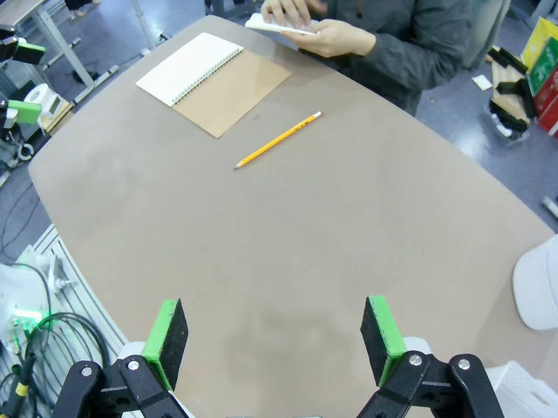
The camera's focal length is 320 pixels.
Distance of the spot at column 407, row 393 from camera < 3 cm?
1: No
2: Yes

1

What depth would a depth sensor at the camera report for the spot at column 425, row 132?
1: 83.9 cm
2: 50.7 cm
3: 138.7 cm

2

From the camera, how far is the spot at column 151, row 85?
1: 59.8 cm
2: 101.5 cm

1

Distance between the spot at column 425, row 132 and the spot at column 458, row 139 please
1: 79.0 cm
2: 48.3 cm
3: 29.5 cm
4: 129.2 cm

4

